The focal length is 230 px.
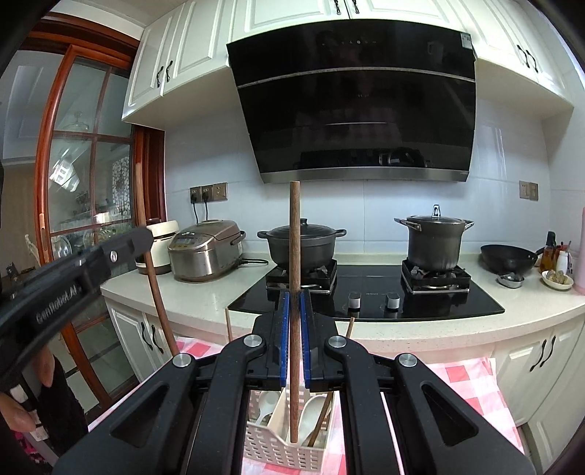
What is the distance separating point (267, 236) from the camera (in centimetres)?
75.4

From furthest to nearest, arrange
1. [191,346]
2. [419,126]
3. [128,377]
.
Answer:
[128,377]
[419,126]
[191,346]

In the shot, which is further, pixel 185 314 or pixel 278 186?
pixel 278 186

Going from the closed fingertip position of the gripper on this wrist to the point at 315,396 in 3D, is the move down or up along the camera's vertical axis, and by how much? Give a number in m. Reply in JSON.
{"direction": "down", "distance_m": 0.172}

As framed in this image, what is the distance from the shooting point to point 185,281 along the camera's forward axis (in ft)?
2.772

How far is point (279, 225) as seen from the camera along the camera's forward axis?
1.093 metres

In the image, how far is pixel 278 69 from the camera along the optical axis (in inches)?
24.71

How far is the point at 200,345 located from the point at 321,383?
630 millimetres

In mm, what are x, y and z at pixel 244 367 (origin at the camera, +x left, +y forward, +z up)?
(17, 66, -42)

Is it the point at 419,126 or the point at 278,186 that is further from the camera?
the point at 278,186

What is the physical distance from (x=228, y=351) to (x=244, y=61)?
898mm

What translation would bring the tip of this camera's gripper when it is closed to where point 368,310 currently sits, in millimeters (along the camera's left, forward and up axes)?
(-193, 424, -144)

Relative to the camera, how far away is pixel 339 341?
78 millimetres

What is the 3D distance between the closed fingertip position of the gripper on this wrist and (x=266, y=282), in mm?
617

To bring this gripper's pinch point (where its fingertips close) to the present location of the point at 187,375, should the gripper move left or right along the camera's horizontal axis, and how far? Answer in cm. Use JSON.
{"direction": "left", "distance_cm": 3.6}

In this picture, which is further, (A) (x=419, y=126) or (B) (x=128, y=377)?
(B) (x=128, y=377)

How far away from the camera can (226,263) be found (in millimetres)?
903

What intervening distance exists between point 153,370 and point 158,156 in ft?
4.037

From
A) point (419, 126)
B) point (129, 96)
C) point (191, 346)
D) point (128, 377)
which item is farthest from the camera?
point (128, 377)

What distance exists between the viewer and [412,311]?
1.697ft

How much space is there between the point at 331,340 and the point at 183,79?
1064mm

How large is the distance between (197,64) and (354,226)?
1009mm

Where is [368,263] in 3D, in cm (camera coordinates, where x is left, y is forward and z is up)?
(-32.3, 94.3, -9.6)

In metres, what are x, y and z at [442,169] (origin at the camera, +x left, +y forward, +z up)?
(-0.601, 0.740, 0.293)

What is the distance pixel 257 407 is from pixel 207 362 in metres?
0.299

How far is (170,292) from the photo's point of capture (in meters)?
0.737

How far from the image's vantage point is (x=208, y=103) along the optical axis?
0.936 m
